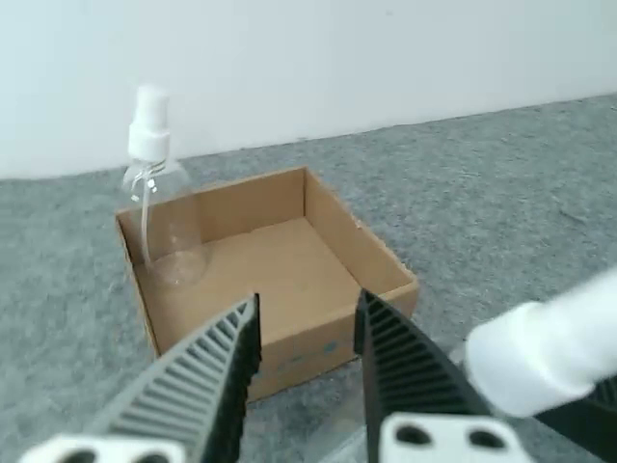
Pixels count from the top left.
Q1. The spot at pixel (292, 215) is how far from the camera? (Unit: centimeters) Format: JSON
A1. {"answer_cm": 46.3}

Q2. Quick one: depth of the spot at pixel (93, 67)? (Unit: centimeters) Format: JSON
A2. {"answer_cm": 47.1}

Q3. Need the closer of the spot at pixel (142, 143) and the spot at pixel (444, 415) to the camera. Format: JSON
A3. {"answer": "spot at pixel (444, 415)"}

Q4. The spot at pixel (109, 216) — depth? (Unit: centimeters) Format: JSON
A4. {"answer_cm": 47.7}

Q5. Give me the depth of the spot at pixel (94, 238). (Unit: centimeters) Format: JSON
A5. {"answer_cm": 45.3}

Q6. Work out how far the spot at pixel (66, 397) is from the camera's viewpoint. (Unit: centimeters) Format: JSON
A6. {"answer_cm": 32.1}

